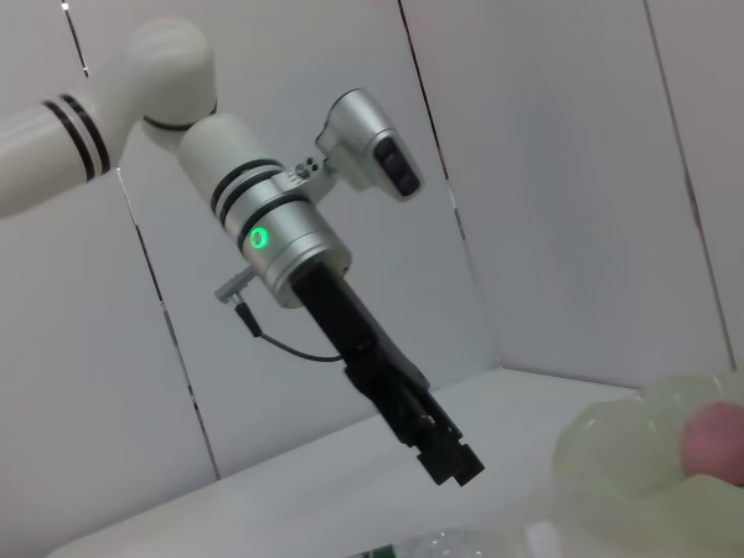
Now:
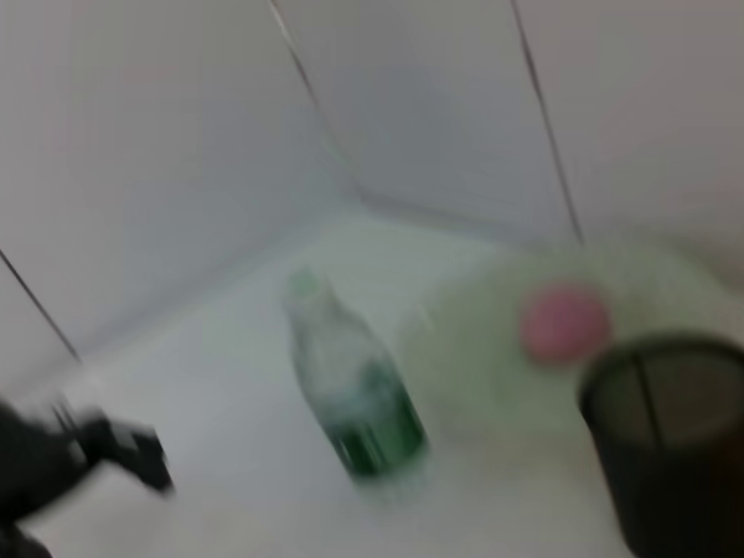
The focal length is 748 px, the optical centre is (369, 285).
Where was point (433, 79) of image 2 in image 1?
[600, 245]
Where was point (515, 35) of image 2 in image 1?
[687, 192]
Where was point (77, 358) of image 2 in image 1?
[220, 475]
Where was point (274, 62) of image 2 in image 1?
[447, 240]
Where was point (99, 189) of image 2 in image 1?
[278, 321]
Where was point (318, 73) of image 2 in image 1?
[485, 252]
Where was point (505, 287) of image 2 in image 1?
[670, 416]
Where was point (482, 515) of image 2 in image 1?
out of view
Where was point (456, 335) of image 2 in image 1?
[616, 454]
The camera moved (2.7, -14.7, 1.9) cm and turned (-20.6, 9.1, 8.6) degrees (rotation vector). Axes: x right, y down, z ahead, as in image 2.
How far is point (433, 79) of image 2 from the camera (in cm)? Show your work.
Match in image 1: (600, 245)
Lens distortion: small
Corrected for the turn = (600, 245) rotated by (20.6, -9.1, -8.6) degrees = (460, -64)
Disparity in y = -64 - 79 = -143 px
Pixels from centre = -64 - 285 = -349 px
Depth = (focal length * move down - pixels from centre * move ahead) / disparity = (748 * (-14.7) - (-349) * 1.9) / (-143) = (-10995.6 - (-663.1)) / (-143) = -10332.5 / (-143) = 72.3 cm
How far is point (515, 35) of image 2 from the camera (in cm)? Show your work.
Match in image 1: (687, 192)
Lens distortion: small
Corrected for the turn = (687, 192) rotated by (20.6, -9.1, -8.6) degrees = (545, -137)
Disparity in y = -137 - 35 = -172 px
Pixels from centre = -137 - 285 = -422 px
Depth = (focal length * move down - pixels from centre * move ahead) / disparity = (748 * (-14.7) - (-422) * 1.9) / (-172) = (-10995.6 - (-801.8)) / (-172) = -10193.8 / (-172) = 59.3 cm
